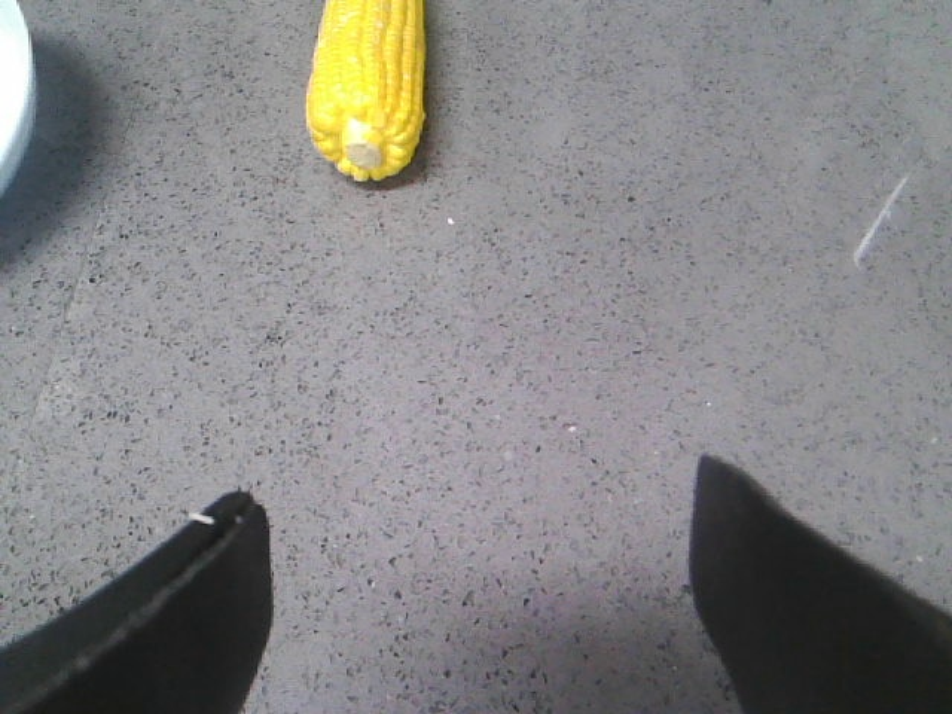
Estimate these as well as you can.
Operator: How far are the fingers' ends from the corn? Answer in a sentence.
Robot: It measures 236 mm.
